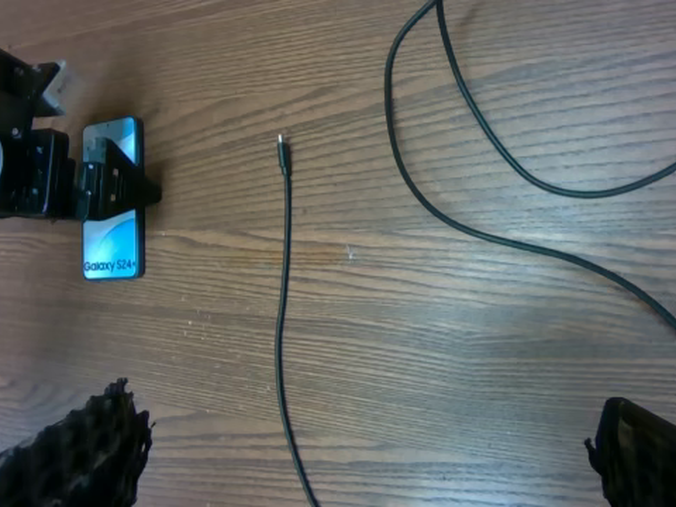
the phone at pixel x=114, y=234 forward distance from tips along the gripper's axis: 13.1 in
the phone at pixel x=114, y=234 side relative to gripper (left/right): Left
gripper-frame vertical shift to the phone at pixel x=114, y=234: Down by 3.8 in
